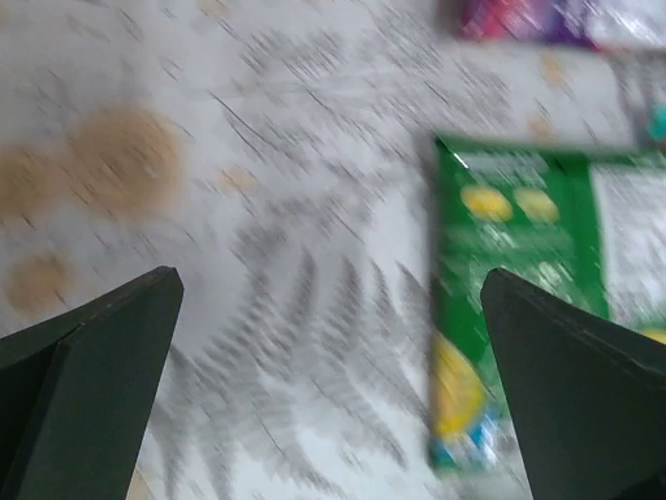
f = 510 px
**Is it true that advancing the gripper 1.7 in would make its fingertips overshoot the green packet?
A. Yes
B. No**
B.

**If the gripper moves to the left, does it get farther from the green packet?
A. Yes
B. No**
A.

